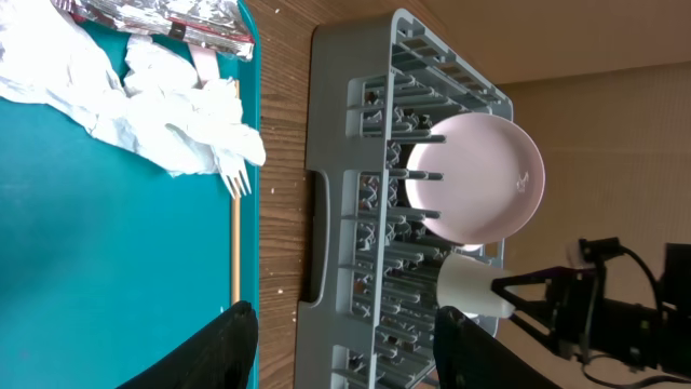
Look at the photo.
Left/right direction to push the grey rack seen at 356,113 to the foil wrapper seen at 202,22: left.
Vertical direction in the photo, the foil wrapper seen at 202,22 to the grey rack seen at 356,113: down.
